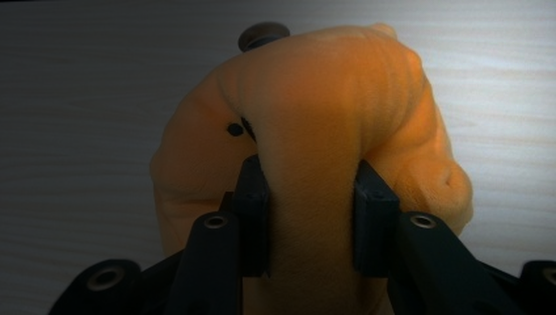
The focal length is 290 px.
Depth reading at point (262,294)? 85 millimeters
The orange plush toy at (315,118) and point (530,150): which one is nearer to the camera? The orange plush toy at (315,118)
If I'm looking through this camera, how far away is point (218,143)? 101 millimeters
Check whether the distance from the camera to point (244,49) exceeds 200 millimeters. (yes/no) Yes
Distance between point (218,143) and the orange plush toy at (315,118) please 39 millimeters
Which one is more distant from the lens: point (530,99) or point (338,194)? Point (530,99)
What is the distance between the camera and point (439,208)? 88 millimeters
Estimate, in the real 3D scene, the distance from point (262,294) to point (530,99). 222 millimeters
